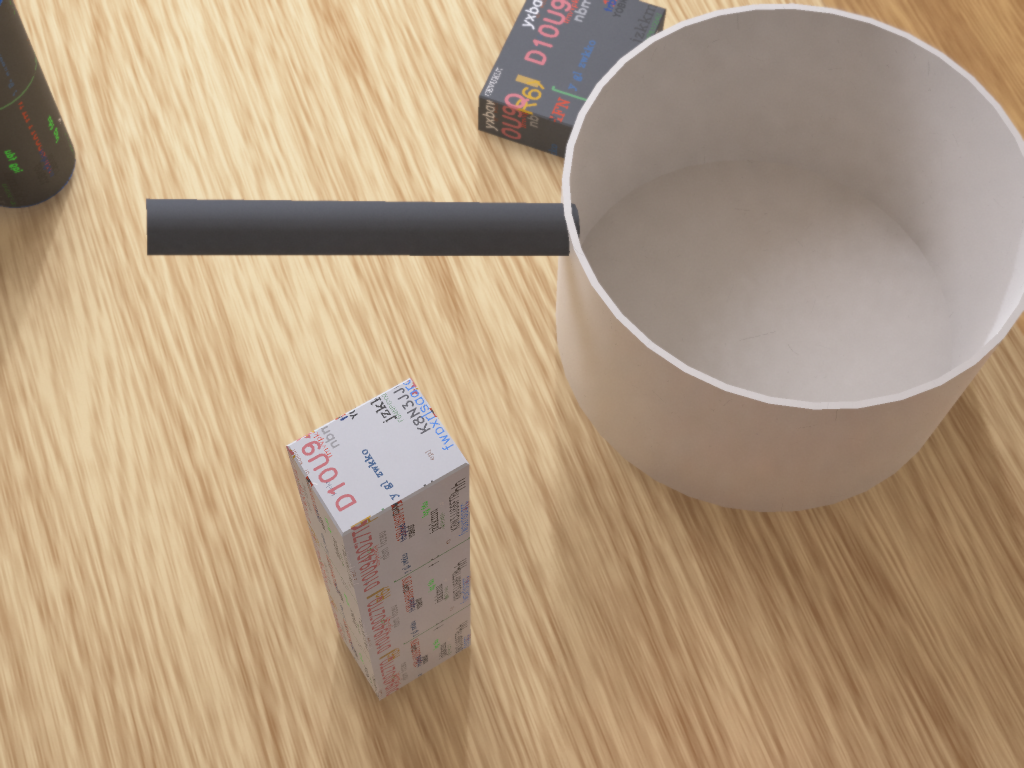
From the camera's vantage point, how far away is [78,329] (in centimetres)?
70.1

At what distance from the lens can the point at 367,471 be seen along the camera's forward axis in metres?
0.456

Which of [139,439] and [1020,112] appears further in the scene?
[1020,112]

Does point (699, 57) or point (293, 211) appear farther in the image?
point (699, 57)

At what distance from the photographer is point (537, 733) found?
2.034 feet

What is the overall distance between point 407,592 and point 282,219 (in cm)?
15.5

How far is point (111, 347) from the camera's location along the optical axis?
0.697 metres

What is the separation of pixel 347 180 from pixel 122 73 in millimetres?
138

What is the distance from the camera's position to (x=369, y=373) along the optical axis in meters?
0.694

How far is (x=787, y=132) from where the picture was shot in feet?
2.381

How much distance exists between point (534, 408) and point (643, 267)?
0.304ft

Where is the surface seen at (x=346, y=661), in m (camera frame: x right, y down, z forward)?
(-0.071, 0.120, 0.632)

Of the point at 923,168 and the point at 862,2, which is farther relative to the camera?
the point at 862,2

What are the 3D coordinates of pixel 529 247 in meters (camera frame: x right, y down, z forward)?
(0.007, -0.056, 0.599)

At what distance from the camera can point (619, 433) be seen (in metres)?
0.661

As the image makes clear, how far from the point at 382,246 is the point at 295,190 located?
0.171 meters

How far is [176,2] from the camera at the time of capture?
0.791m
